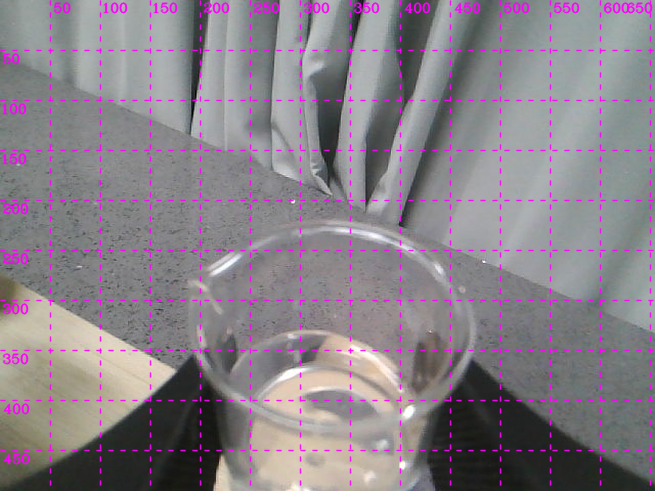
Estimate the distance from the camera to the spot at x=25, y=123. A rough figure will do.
55 cm
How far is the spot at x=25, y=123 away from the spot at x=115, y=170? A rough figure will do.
13 cm
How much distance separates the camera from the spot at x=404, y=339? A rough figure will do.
12 cm
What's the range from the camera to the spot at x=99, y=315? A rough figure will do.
35 cm
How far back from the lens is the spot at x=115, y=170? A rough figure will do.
52 cm
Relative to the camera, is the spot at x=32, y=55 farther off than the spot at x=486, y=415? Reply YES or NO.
YES
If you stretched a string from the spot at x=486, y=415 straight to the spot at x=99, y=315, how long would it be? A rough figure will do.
33 cm
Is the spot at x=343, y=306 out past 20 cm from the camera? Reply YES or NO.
NO
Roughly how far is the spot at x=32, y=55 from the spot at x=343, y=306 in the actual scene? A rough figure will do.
73 cm
